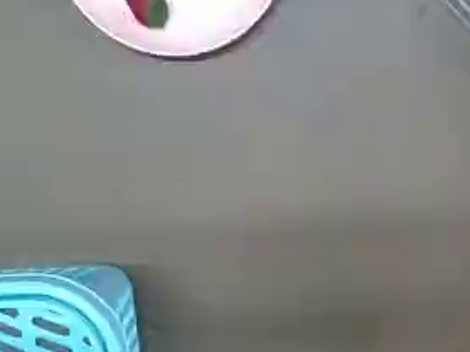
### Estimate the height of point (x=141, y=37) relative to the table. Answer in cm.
1.7 cm

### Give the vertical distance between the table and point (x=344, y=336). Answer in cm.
0.0 cm

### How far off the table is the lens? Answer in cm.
61.6 cm

